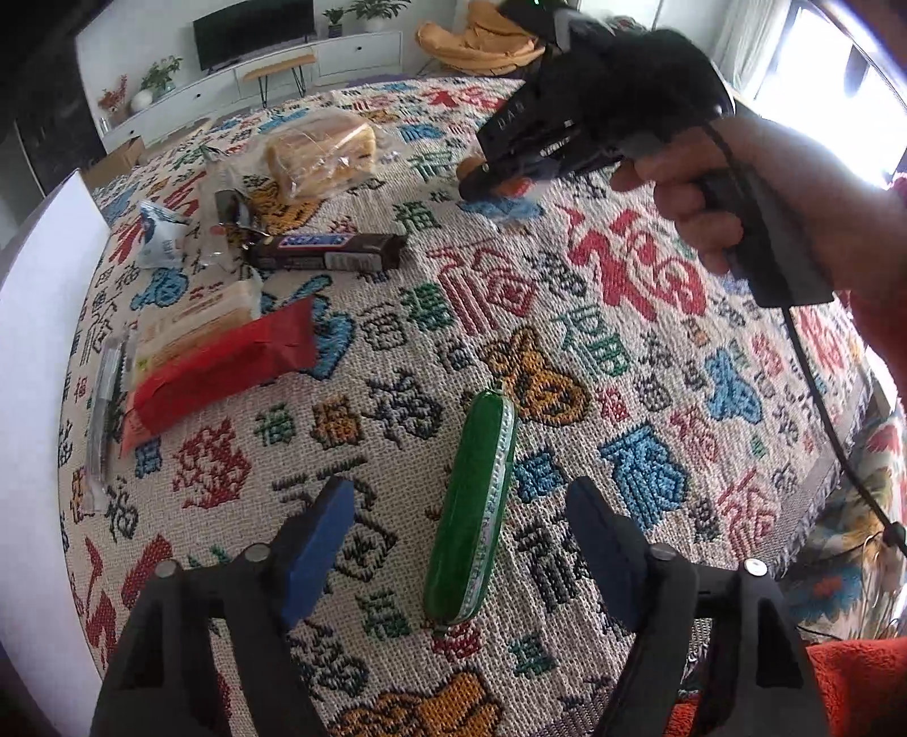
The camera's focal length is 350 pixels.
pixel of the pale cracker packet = (x=195, y=320)
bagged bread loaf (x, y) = (x=320, y=155)
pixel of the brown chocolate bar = (x=326, y=250)
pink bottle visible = NO
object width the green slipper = can't see any green slipper
